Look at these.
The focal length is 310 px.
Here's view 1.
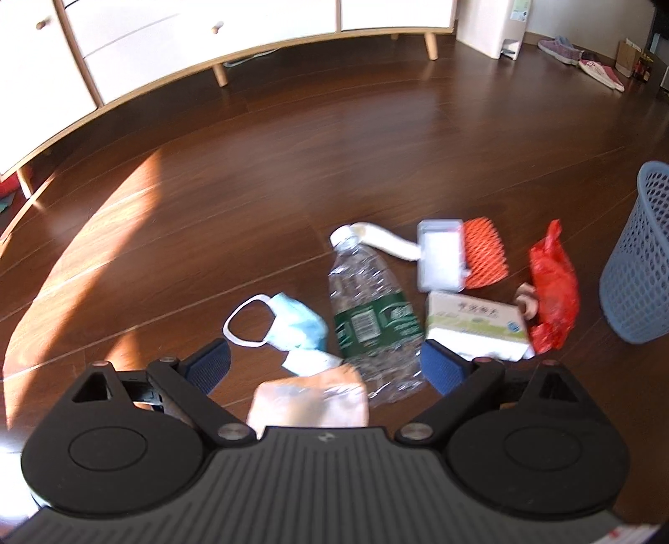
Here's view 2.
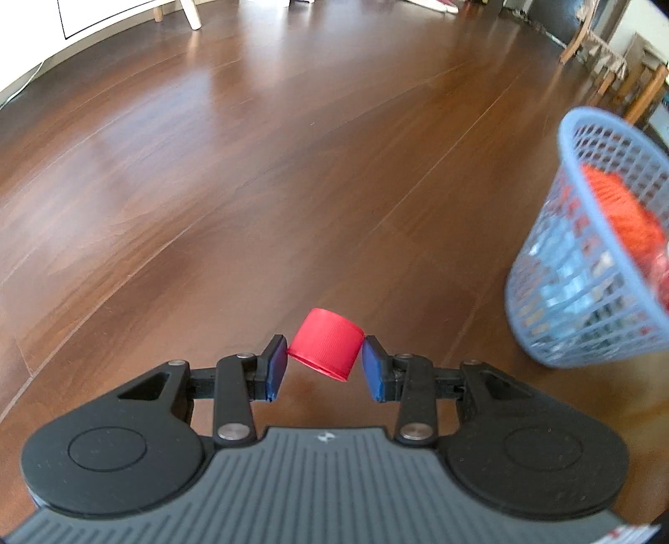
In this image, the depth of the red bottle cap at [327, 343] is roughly 13.3 cm.
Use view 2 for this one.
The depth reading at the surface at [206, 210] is 28.1 cm.
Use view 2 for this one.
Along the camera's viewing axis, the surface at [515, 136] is 43.8 cm out.
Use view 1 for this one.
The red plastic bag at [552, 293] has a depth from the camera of 31.4 cm.
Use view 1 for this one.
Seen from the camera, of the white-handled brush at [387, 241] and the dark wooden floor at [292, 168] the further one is the dark wooden floor.
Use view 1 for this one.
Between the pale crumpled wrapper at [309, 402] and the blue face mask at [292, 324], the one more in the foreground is the pale crumpled wrapper.
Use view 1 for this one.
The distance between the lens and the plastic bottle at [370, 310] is 34.8 cm.
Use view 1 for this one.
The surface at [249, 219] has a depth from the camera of 44.7 cm.
